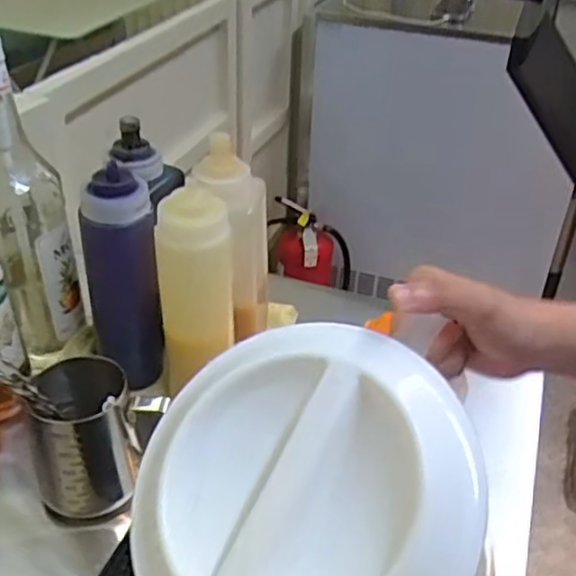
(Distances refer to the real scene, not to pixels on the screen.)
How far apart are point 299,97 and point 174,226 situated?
3.968 ft

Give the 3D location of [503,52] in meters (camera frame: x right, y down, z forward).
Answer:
(0.446, -0.487, 1.370)

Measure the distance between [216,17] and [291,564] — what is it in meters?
1.052

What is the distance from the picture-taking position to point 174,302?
0.584 meters

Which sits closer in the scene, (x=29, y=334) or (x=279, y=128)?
(x=29, y=334)

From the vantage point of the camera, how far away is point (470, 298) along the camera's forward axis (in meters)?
0.325

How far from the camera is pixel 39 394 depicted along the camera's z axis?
0.546 metres

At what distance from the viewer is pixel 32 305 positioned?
0.679 m

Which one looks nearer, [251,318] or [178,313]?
[178,313]

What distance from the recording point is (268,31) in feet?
4.640

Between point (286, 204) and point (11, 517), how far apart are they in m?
1.022

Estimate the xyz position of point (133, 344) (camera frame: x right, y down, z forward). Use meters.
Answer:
(-0.156, 0.057, 0.685)

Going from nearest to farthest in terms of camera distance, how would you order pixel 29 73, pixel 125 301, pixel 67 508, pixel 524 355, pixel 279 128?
pixel 524 355, pixel 67 508, pixel 125 301, pixel 279 128, pixel 29 73

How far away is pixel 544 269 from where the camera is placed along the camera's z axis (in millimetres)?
2464

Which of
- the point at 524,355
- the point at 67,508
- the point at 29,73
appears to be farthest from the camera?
the point at 29,73

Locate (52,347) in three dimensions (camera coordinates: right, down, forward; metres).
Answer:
(-0.242, 0.061, 0.700)

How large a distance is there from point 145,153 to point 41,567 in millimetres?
529

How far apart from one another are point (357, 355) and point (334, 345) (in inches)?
0.52

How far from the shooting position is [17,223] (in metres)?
0.651

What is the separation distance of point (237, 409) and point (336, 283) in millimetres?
1430

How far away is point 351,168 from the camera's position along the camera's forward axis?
1920 millimetres

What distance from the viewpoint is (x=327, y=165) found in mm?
1903

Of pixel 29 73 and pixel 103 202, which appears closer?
pixel 103 202
